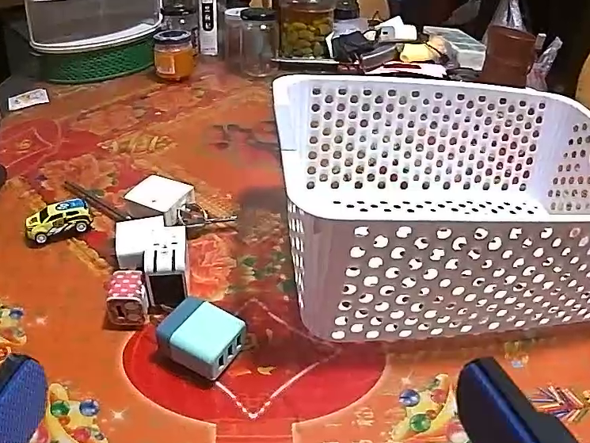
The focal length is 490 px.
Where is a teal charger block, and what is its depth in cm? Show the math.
Location: (201, 338)
Edge pixels: (183, 367), (215, 306)
Apparent span = √((215 - 183)² + (367 - 306)²) = 69 px
Physical span ≈ 4.6 cm
Distance from the camera = focal length · physical span / apparent span = 490 · 4.6 / 69 = 32.7 cm
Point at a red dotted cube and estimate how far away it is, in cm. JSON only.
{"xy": [126, 299], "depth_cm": 32.7}
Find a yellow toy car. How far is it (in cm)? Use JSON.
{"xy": [59, 222], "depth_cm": 41.9}
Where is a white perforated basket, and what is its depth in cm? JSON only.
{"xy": [473, 202], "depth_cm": 45.5}
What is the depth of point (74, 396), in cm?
29.6
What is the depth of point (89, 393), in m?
0.30
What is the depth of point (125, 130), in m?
0.61
